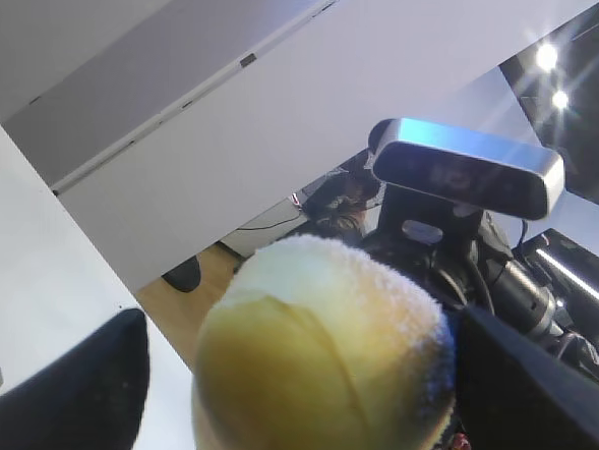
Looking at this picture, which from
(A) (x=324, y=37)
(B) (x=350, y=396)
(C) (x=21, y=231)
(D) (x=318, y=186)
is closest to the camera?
(B) (x=350, y=396)

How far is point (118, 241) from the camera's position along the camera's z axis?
1449 mm

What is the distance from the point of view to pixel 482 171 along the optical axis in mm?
208

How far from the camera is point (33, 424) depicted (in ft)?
0.239

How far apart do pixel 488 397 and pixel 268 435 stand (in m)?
0.044

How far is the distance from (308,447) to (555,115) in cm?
382.2

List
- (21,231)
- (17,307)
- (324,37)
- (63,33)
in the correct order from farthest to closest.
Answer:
1. (63,33)
2. (324,37)
3. (21,231)
4. (17,307)

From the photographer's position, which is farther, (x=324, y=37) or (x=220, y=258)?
(x=220, y=258)

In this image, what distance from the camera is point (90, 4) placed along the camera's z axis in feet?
4.818

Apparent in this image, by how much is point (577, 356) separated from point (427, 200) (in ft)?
0.571

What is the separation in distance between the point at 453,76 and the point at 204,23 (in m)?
0.686

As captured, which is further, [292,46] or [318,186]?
[318,186]

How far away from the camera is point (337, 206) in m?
2.852

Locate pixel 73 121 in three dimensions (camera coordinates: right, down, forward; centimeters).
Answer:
(-65.8, -30.1, 145.0)

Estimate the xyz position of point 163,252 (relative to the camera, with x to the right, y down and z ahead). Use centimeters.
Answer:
(-40.0, 8.2, 146.8)

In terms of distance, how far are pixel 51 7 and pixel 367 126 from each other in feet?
3.289

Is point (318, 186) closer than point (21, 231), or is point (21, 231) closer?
point (21, 231)

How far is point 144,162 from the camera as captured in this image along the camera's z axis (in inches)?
53.77

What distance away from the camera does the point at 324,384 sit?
0.095 meters

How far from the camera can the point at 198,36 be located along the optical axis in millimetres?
1367

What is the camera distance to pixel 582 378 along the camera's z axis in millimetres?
88

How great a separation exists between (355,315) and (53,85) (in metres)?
1.710

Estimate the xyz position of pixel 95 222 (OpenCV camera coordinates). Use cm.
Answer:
(-58.3, -0.8, 142.5)
